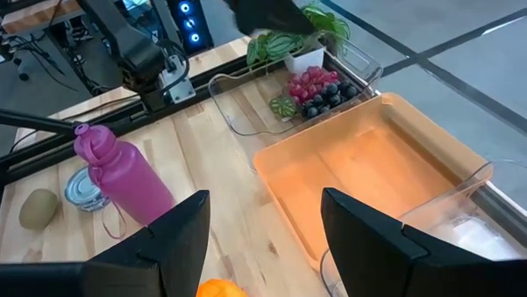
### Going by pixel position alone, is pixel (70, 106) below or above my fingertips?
above

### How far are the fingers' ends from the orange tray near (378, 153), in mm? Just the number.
409

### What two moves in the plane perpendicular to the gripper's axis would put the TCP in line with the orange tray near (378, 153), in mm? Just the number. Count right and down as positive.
[207, 103]

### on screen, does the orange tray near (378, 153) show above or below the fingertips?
above

